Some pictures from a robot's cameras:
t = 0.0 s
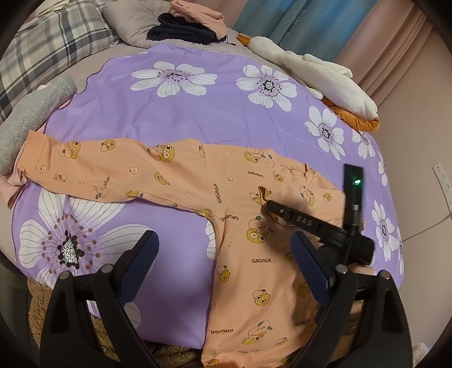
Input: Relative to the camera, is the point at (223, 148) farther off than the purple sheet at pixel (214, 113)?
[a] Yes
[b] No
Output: [b]
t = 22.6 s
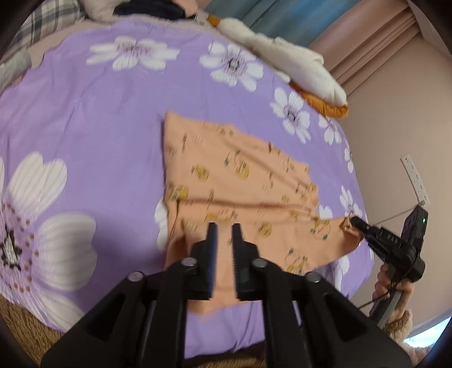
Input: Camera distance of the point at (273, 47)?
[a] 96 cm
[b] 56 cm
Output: [b]
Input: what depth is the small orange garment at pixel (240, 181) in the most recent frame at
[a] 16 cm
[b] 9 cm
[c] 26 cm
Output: [c]
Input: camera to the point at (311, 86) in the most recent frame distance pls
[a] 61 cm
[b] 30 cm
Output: [a]
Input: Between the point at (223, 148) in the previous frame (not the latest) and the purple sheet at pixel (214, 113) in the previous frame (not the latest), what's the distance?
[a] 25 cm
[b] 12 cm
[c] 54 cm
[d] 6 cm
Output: [b]
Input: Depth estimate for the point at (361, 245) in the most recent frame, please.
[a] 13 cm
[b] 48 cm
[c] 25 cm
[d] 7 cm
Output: [b]
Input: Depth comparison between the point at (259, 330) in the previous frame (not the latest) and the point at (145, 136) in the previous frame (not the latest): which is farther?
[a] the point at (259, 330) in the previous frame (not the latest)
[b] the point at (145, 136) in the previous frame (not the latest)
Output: [b]
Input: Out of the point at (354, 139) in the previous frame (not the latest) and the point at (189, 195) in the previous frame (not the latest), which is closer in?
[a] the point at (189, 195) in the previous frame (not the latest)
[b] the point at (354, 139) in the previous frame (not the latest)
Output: [a]
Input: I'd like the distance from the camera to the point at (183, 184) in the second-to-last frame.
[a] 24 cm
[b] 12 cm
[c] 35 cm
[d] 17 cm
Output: [a]
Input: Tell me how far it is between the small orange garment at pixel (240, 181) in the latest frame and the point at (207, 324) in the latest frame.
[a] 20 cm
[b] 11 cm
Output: [a]
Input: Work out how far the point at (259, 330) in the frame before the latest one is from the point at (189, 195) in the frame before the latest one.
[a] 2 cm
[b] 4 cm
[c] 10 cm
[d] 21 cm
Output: [d]
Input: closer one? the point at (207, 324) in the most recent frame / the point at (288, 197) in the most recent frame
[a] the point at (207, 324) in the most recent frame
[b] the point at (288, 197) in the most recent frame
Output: [a]
